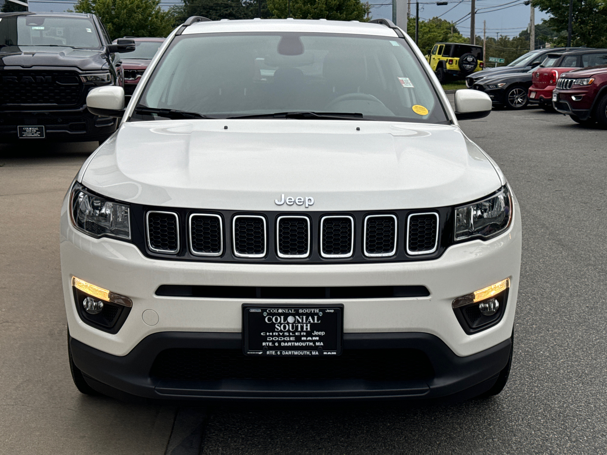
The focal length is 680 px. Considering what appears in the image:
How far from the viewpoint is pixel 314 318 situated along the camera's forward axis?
7.66ft

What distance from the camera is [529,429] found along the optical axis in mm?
2865

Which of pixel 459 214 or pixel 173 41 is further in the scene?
pixel 173 41

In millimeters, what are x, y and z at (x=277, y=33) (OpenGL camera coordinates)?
(-152, 1135, -3961)

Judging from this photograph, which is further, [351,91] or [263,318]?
[351,91]

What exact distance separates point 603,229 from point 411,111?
3.49m

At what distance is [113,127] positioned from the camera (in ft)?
32.4

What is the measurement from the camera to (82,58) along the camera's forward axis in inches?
367

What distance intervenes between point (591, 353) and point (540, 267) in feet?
5.13

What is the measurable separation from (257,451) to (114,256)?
38.3 inches

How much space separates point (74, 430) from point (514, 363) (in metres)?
2.15

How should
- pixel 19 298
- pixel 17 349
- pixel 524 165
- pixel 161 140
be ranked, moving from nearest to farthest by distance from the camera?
pixel 161 140 < pixel 17 349 < pixel 19 298 < pixel 524 165

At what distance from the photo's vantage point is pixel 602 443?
2758 mm

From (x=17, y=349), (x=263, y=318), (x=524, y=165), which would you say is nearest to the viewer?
(x=263, y=318)

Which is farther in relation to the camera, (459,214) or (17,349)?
(17,349)

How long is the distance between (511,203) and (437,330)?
681 millimetres

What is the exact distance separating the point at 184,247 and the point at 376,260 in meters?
0.67

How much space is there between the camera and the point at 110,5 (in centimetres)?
4725

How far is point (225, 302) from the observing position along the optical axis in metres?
2.32

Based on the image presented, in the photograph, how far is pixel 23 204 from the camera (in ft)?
22.5

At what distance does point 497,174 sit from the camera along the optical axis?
108 inches

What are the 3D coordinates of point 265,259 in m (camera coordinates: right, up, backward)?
(-0.13, -0.11, -2.35)

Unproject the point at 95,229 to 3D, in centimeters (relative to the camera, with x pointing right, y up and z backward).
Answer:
(-77, -1, -252)
